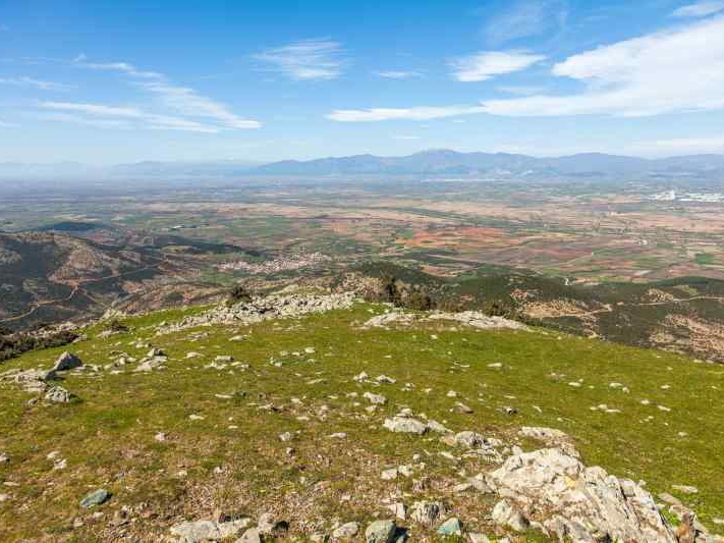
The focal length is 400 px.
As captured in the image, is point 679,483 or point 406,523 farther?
point 679,483

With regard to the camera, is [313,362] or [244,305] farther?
[244,305]

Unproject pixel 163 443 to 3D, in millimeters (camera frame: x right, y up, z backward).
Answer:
(-7004, -6114, -14211)

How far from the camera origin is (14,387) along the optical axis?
1947cm

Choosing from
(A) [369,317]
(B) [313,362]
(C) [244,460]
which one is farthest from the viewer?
(A) [369,317]

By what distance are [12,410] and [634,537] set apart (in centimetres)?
2231

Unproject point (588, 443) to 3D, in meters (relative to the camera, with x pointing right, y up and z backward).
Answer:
(9.99, -7.66, -17.74)

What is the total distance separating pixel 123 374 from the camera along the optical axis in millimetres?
22423

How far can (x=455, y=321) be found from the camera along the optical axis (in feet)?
138

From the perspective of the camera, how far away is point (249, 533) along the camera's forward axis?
994cm

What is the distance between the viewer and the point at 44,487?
11750 mm

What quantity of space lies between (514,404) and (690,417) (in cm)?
972

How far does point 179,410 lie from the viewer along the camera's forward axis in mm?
17199

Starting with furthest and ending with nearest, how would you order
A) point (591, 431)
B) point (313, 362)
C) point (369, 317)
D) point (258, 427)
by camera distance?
1. point (369, 317)
2. point (313, 362)
3. point (591, 431)
4. point (258, 427)

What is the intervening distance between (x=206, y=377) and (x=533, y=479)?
17.3m

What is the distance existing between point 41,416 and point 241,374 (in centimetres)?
938

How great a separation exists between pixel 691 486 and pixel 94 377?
1083 inches

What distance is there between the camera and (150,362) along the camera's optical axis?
24.8m

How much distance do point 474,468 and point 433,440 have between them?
6.99ft

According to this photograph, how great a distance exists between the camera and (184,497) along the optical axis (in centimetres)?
1145

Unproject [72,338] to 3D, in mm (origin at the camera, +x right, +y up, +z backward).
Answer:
(-26821, -6347, -37426)

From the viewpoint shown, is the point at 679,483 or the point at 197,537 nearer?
the point at 197,537

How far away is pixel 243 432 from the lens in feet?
50.3
